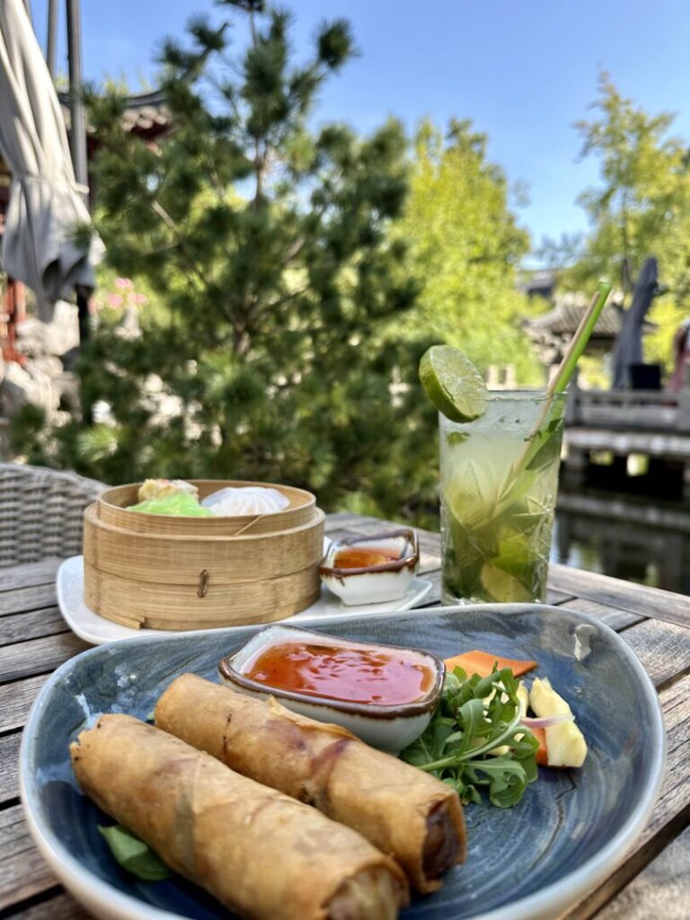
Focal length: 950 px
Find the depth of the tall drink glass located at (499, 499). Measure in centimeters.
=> 57.9 cm
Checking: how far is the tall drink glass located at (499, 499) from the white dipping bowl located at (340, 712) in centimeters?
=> 24.3 cm
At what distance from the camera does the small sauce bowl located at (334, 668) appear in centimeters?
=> 41.0 cm
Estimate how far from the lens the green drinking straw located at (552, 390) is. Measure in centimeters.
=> 55.7 cm
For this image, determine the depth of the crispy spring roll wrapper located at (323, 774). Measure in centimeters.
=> 34.2 cm
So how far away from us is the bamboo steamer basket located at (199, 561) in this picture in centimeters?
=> 52.3 cm
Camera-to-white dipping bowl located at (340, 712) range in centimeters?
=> 36.9 cm
